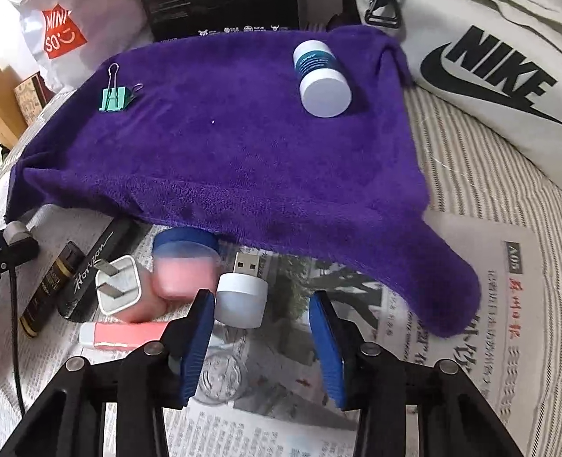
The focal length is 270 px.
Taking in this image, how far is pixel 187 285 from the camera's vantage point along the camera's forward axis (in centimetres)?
12.2

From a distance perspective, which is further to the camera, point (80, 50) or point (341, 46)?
point (80, 50)

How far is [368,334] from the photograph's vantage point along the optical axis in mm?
118

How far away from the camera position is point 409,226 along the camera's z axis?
10.1 cm

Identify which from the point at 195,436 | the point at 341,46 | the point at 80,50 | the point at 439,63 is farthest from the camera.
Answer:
the point at 80,50

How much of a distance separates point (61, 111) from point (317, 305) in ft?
1.03

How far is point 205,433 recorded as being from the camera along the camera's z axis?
0.10 meters

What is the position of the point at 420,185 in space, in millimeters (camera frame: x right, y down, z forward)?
(66, -20, 114)

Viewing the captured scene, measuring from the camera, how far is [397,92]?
0.15 metres

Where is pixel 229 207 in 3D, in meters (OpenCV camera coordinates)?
(-0.023, -0.009, 0.118)

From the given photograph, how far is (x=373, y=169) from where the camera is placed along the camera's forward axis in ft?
0.52

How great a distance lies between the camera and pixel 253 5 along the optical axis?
240 mm

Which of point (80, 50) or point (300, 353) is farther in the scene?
point (80, 50)

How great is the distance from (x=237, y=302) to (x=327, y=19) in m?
0.41

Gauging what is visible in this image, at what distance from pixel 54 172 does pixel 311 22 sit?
38.5 cm

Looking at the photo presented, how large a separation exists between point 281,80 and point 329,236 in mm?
171

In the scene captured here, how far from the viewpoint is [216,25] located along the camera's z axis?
268mm

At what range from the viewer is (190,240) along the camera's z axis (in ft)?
0.43

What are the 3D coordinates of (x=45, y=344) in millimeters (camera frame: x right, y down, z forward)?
(-158, 79, 118)

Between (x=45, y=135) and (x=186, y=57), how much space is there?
6.92 inches

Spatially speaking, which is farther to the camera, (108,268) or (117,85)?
(117,85)

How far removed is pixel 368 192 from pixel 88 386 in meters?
0.16

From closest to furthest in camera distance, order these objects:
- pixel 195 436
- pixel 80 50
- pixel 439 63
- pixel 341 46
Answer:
pixel 195 436, pixel 439 63, pixel 341 46, pixel 80 50
